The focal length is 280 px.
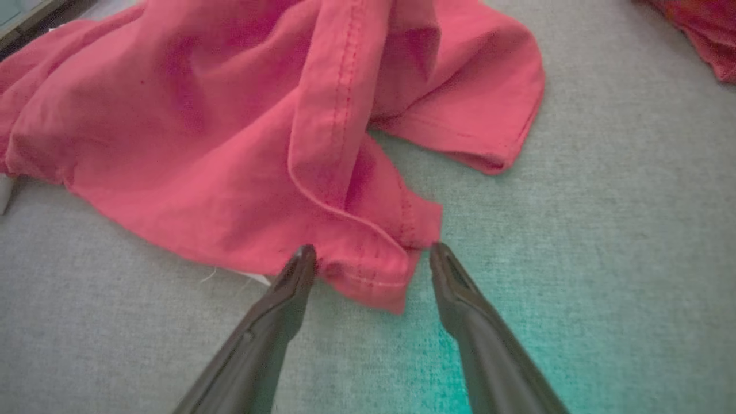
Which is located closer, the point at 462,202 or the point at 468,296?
the point at 468,296

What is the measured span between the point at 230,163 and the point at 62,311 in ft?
0.416

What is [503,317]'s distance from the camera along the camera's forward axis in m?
0.103

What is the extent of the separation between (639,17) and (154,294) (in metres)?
0.308

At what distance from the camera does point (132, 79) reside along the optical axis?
4.36 inches

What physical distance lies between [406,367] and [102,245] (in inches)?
6.50

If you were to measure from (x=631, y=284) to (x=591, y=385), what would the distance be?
3.9 cm

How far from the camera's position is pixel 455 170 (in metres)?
0.127

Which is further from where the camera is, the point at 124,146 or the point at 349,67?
the point at 124,146

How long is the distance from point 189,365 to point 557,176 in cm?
17.5

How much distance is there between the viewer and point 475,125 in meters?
0.130

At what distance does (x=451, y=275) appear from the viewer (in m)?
0.088

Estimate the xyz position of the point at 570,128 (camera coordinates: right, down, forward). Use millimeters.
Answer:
(93, -47, 128)

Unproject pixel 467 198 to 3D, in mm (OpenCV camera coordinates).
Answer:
(43, -14, 122)

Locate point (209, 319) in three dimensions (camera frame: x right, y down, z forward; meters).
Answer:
(-0.069, 0.039, 0.121)

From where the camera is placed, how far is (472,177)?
0.410 ft

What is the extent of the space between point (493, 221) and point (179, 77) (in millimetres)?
141

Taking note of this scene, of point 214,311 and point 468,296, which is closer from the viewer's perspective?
point 468,296

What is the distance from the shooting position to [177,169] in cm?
13.3

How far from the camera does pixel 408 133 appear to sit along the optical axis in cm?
13.4

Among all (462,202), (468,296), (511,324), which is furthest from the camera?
(462,202)

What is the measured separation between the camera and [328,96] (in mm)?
85

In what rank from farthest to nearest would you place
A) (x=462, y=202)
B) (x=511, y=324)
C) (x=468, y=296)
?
(x=462, y=202), (x=511, y=324), (x=468, y=296)
